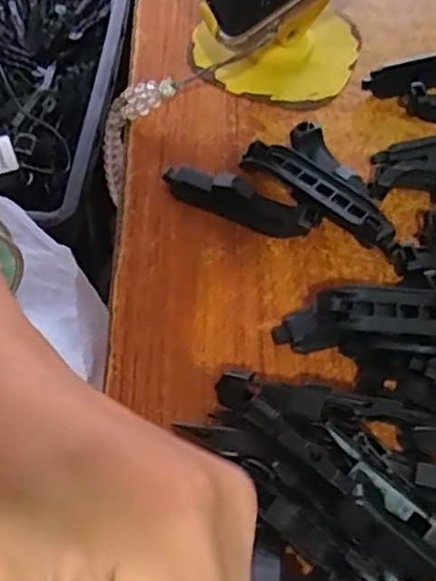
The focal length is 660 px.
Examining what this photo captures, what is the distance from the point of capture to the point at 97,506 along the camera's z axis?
0.438ft

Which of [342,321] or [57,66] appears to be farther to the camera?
[57,66]

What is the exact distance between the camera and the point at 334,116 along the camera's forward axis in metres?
0.350

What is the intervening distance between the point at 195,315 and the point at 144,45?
0.579 ft

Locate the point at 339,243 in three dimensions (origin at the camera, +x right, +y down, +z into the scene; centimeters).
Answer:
(5.7, -2.2, 30.8)

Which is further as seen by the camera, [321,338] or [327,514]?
[321,338]

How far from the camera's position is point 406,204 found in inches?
12.66

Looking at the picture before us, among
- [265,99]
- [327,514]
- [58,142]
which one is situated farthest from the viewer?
[58,142]

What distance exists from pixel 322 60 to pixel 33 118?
1.705 ft

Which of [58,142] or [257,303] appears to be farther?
[58,142]

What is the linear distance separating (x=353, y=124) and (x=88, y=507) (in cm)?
26.9

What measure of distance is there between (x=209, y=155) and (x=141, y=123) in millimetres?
40

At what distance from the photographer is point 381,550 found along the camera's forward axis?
0.221 m

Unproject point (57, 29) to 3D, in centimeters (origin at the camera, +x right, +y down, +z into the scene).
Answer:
(-20.8, -33.8, 82.9)

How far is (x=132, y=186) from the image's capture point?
0.312 metres

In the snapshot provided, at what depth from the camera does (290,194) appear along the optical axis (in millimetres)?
308

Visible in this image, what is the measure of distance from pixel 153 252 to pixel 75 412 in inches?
6.26

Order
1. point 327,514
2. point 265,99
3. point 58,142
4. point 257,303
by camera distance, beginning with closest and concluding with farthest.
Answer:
point 327,514 < point 257,303 < point 265,99 < point 58,142

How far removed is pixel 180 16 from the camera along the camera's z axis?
38.0 centimetres

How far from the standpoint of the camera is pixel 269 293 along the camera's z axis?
291mm

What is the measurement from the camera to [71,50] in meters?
0.822

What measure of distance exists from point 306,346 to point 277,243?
5.3 centimetres

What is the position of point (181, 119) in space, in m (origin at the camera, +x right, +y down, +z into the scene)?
(-0.020, -0.090, 0.341)
